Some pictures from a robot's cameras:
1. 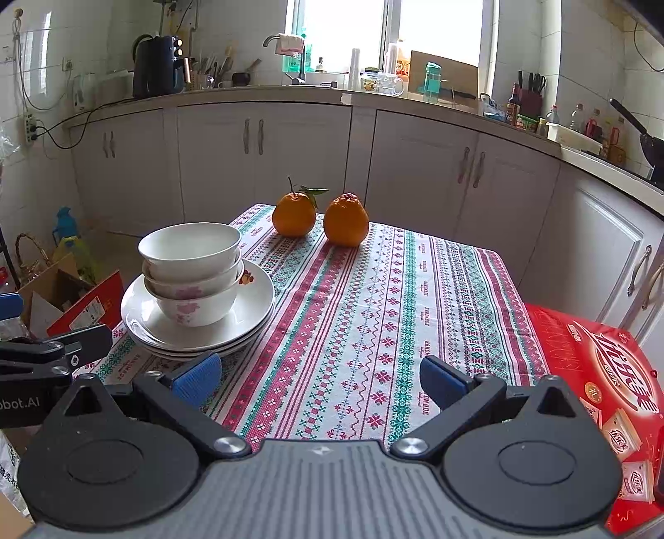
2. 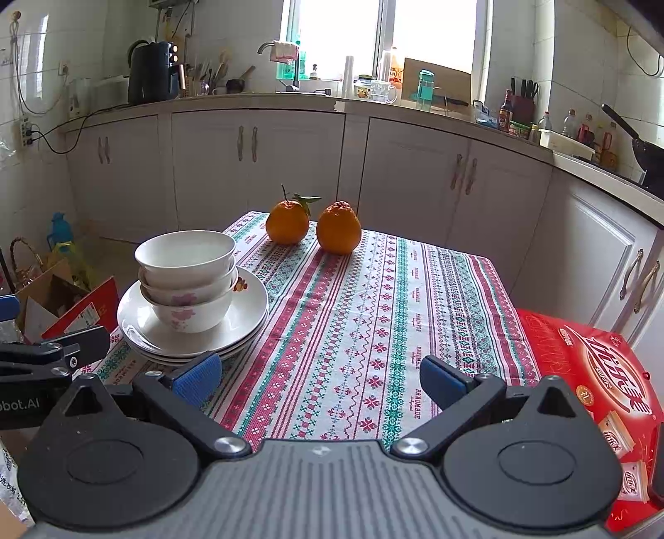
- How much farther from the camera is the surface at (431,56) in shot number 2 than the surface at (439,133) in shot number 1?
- 27.5 centimeters
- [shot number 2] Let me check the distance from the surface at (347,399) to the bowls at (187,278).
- about 19.6 centimeters
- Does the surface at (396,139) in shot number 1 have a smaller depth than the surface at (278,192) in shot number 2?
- yes
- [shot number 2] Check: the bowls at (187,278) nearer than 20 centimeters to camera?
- no
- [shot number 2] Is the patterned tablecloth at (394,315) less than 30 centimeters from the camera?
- no
